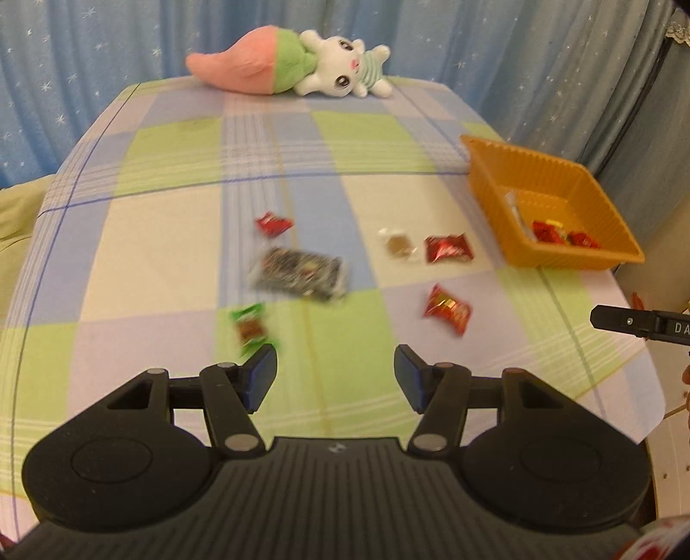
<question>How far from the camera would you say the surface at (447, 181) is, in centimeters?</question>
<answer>42.3 centimeters</answer>
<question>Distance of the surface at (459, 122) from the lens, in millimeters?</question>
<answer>552 millimeters</answer>
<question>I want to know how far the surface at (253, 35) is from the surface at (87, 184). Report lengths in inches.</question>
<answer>14.3 inches</answer>
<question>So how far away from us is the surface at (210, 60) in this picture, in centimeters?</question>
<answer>46.3 centimeters</answer>
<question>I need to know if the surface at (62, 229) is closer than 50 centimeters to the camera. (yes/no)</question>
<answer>Yes</answer>
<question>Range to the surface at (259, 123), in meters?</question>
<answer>0.449 meters</answer>
